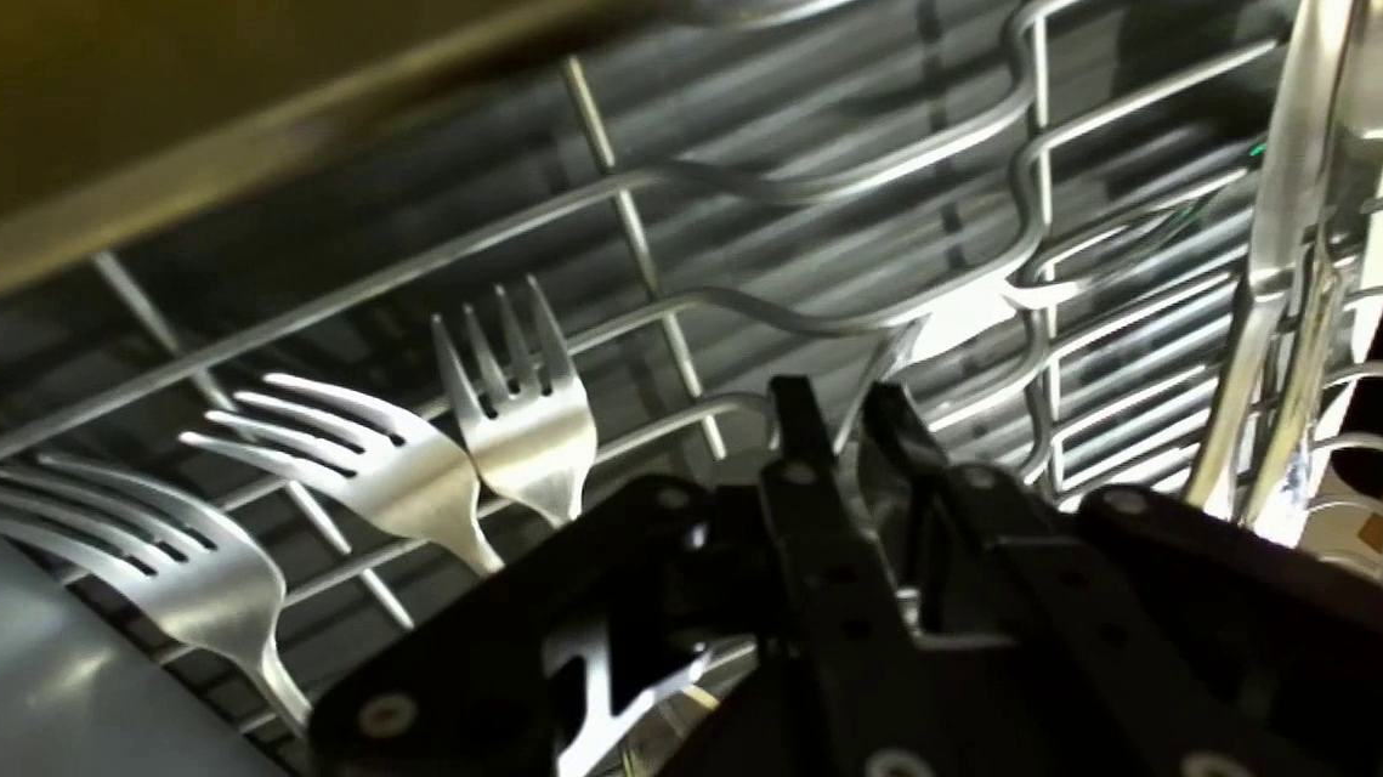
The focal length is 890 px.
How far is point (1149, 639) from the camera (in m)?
0.09
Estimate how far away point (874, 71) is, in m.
0.19
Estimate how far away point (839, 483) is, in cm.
12.8
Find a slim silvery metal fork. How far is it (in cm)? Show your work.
Pixel: (532, 438)
Endpoints: (462, 431), (582, 386)
Span in pixels = sqrt((582 - 462)^2 + (431 - 386)^2) = 128 px
Physical span ≈ 2.6 cm
Distance from the camera = focal length * physical span / span in pixels = 890 * 2.6 / 128 = 18.1 cm
